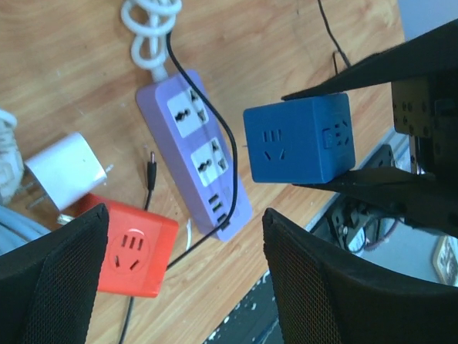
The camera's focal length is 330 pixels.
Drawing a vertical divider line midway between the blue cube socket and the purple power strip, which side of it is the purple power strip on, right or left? left
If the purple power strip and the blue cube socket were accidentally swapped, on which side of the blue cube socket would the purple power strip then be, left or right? right
